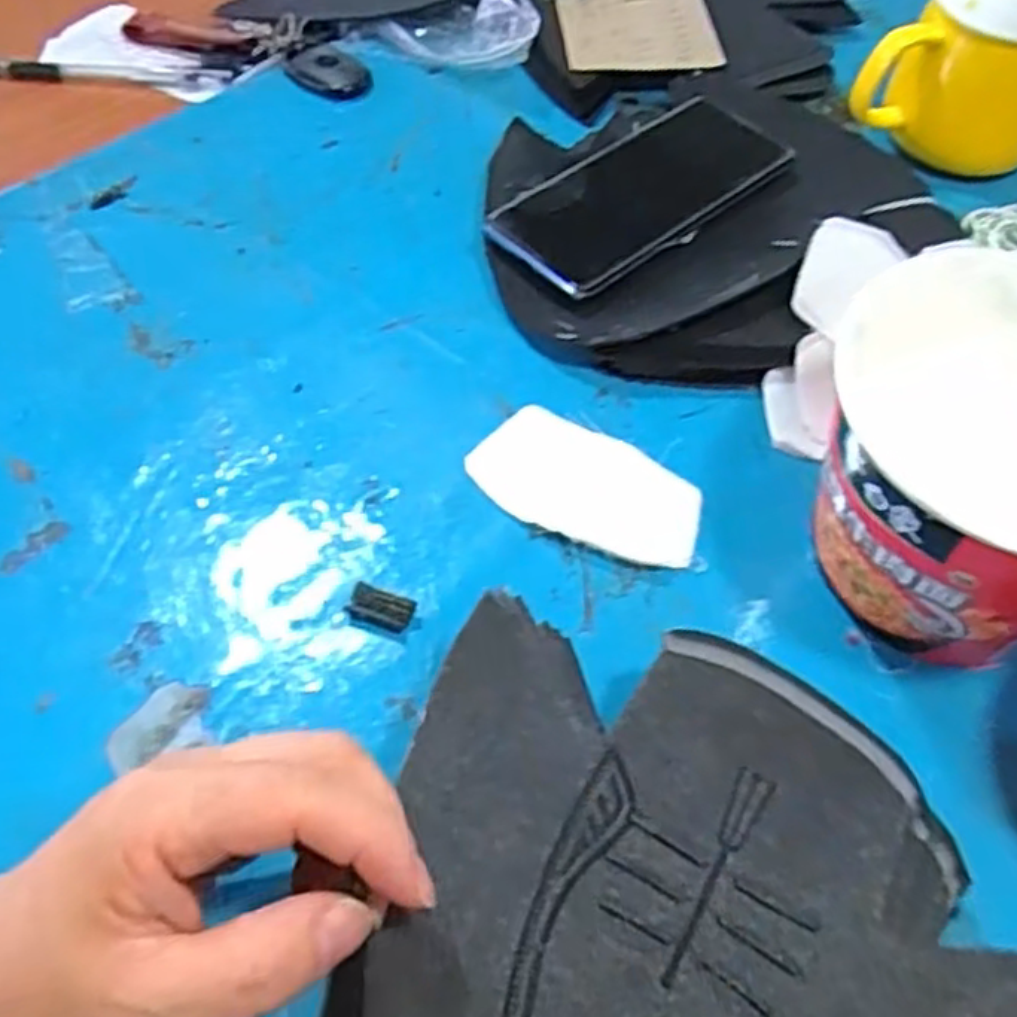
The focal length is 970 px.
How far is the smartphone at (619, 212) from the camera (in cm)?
50.0
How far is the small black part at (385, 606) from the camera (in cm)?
37.4
